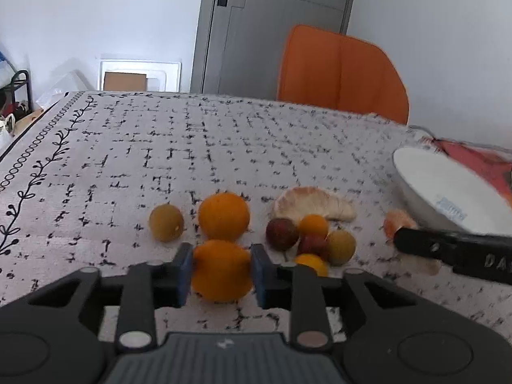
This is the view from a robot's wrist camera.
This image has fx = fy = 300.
Ignore everything else; how wide is the round brown fruit at [282, 233]? In mm, please.
~24 mm
please estimate depth for the white plate at [445, 195]
In mm, please.
~329 mm
The peeled fruit segment at [298, 202] or the orange at [223, 213], farther from camera?
the peeled fruit segment
From the round brown fruit at [282, 233], how far is the peeled fruit segment at [298, 202]? In mm, please.
~47 mm
Checking: how far is the round brown fruit at [282, 233] from my camera right now? In mm, please.
~216 mm
